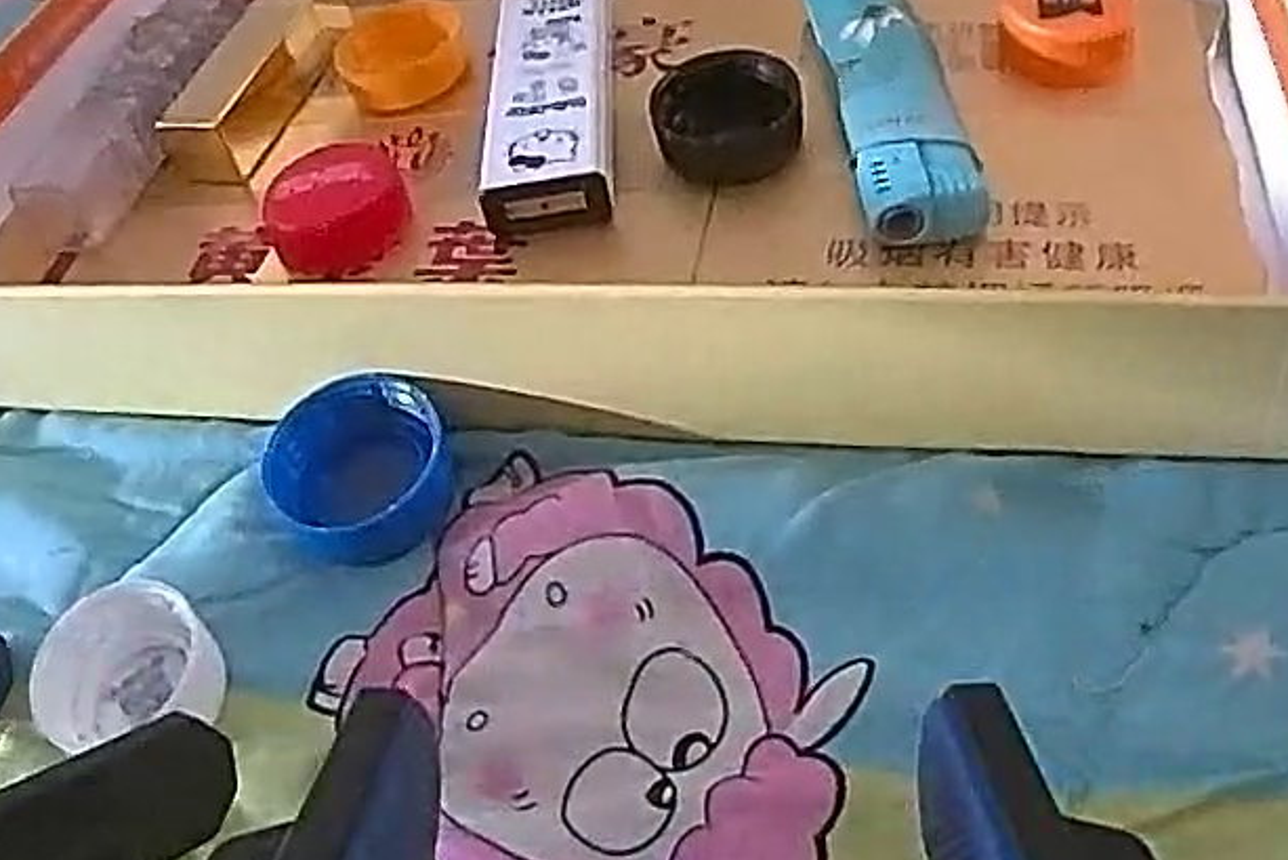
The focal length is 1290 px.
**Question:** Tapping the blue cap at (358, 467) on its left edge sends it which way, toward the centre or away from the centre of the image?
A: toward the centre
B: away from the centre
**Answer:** A: toward the centre

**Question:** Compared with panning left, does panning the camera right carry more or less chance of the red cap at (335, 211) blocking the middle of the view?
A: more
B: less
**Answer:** B: less

